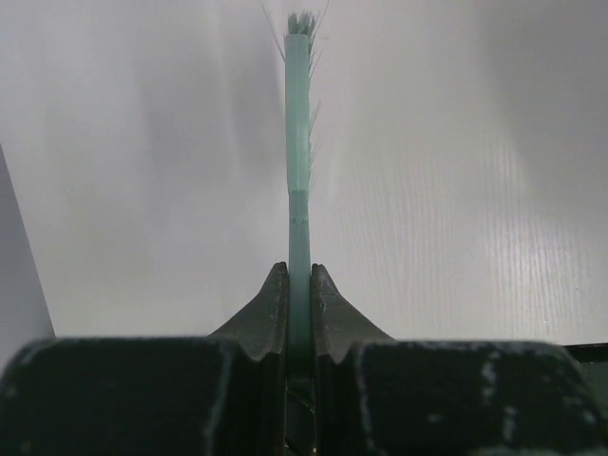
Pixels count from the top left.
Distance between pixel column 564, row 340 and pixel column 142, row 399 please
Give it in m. 0.382 meters.
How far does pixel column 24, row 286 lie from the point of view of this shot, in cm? 41.8 centimeters.
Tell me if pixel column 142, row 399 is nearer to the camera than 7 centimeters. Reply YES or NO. YES.
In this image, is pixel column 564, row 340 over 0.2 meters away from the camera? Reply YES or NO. YES.
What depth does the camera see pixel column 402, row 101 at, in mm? 307 millimeters.
